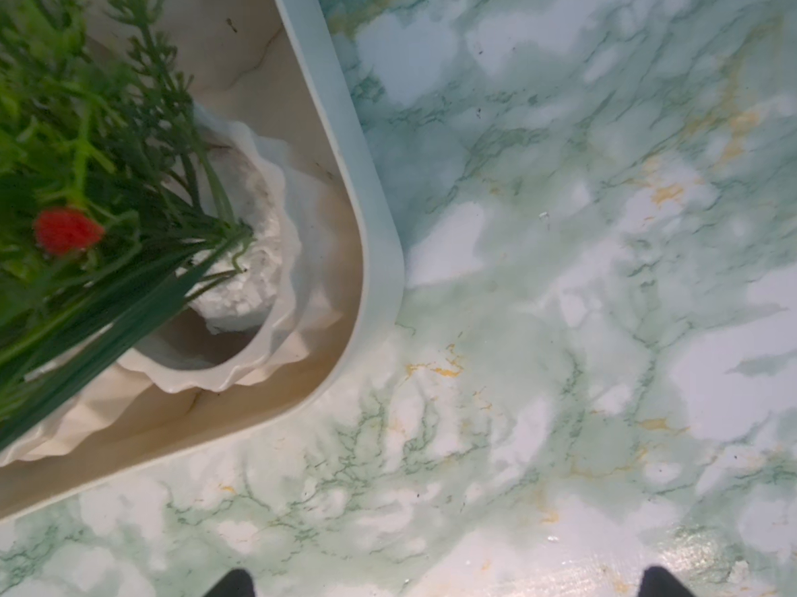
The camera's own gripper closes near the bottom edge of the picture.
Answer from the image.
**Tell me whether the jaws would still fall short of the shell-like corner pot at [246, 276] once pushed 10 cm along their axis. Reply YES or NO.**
NO

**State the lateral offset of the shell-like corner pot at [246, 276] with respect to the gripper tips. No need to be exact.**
left 0.07 m

